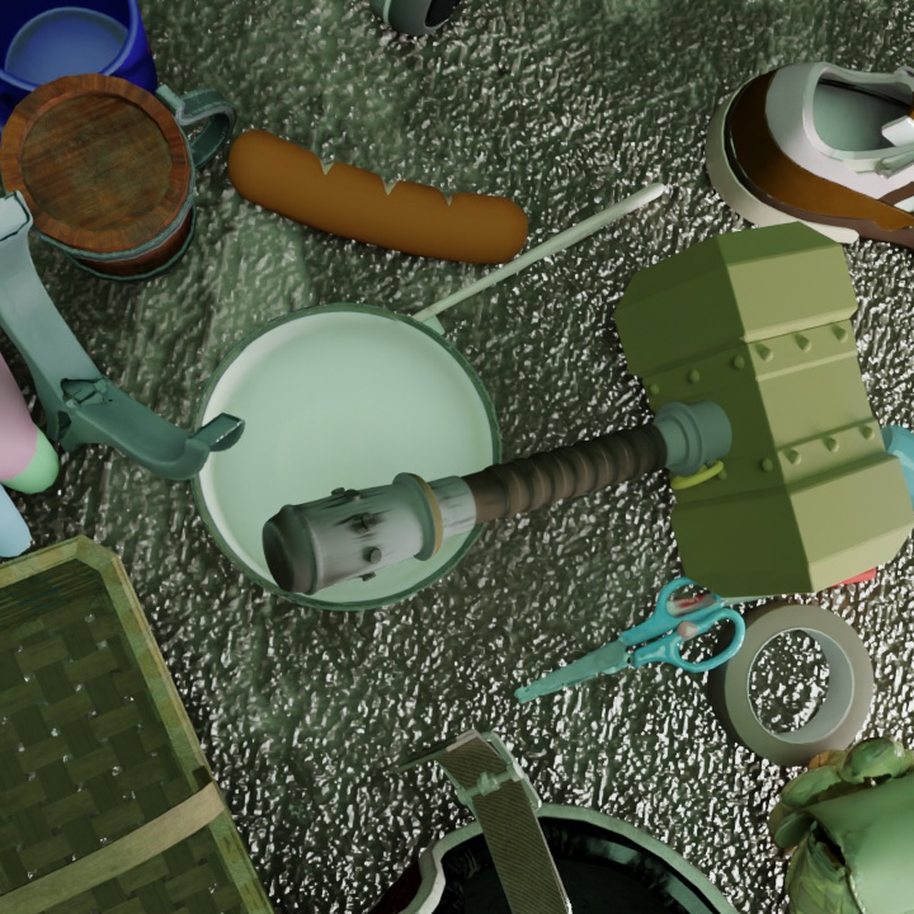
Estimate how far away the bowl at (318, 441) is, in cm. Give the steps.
Endpoints: (208, 456), (502, 456)
Real span ≈ 15.4 cm
Span in pixels = 502 - 208 = 294 px
Focal length ≈ 1160 px
Depth = focal length * real span / span in pixels = 1160 * 15.4 / 294 = 60.8 cm
